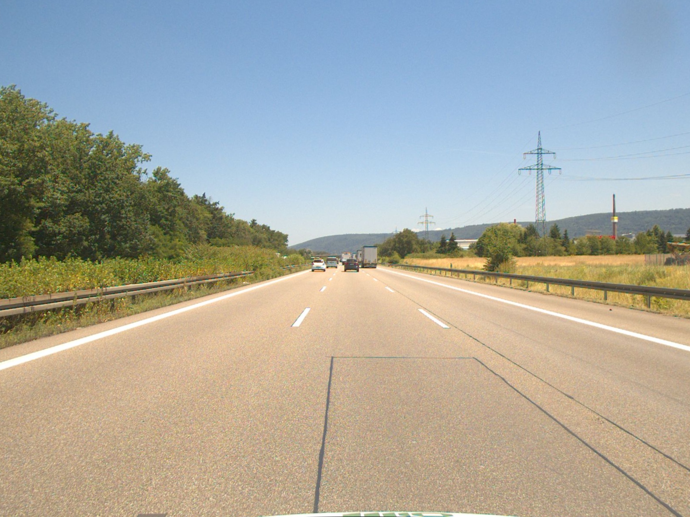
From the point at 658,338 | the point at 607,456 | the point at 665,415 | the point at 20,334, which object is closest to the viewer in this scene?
the point at 607,456

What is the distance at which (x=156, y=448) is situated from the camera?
223 inches

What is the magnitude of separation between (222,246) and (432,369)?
115 feet

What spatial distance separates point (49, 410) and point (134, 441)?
5.34 ft

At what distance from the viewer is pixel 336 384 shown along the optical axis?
862cm

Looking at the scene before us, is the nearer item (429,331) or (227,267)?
(429,331)

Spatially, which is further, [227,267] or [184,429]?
[227,267]

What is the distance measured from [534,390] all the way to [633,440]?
2.31m

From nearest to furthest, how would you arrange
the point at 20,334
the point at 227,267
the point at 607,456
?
the point at 607,456
the point at 20,334
the point at 227,267

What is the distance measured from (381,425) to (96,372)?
474cm

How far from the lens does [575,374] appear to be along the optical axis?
9.34m

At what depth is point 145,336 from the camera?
13879 millimetres

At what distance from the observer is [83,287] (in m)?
16.8

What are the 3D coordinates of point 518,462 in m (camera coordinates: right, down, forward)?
(1.30, 1.46, 5.20)

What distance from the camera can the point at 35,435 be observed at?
6102mm

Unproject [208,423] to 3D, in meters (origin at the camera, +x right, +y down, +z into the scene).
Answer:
(-1.28, 1.47, 6.58)

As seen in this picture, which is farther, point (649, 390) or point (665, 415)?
point (649, 390)

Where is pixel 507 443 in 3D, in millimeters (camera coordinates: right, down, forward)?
(1374, 1490, 5859)

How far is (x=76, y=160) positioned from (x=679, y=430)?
270 ft

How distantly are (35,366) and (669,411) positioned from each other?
813cm

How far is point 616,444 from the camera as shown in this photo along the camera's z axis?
5832 mm

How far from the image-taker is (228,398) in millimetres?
7676

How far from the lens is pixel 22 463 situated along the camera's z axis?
522cm
